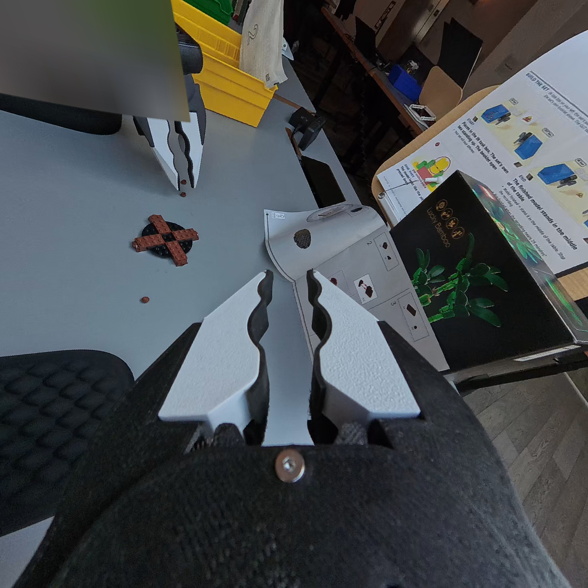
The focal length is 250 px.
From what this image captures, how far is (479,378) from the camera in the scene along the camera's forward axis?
181.6 centimetres

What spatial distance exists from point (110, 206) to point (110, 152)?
0.113 meters

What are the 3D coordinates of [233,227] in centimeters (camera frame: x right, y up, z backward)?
(-10.5, 11.5, -42.8)

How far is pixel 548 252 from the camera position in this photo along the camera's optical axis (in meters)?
0.306

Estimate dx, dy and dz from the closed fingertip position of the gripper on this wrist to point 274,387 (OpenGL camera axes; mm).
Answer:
(-24, -136, -171)

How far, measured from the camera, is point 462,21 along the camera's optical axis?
4408 millimetres

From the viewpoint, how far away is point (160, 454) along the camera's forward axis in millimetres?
56

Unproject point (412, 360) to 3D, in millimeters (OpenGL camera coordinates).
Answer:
(38, -21, -78)

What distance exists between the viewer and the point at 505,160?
0.349 metres

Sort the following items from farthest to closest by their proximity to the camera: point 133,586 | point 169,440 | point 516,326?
point 516,326
point 169,440
point 133,586

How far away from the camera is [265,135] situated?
63.5 centimetres

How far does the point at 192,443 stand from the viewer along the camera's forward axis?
0.058 metres

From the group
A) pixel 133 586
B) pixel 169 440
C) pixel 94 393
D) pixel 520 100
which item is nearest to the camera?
pixel 133 586

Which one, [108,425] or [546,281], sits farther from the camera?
[546,281]

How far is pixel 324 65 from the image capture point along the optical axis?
414.7 cm

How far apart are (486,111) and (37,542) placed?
0.691 meters

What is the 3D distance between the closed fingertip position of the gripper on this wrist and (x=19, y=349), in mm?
269

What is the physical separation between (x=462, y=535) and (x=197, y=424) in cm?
5.7

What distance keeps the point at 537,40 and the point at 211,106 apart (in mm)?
5352

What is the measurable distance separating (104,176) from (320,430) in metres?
0.463

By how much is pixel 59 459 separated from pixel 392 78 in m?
2.857

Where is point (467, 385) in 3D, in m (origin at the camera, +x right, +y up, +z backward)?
(1.191, -0.631, -1.696)

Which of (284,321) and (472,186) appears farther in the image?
(284,321)

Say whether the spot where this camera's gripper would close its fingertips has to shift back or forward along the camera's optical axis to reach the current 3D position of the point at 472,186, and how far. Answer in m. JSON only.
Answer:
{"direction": "forward", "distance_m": 0.097}

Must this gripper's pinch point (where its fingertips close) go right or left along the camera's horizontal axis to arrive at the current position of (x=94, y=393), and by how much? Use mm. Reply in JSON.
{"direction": "left", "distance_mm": 179}

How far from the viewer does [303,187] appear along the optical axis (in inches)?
23.75

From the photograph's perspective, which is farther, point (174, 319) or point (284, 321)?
point (284, 321)
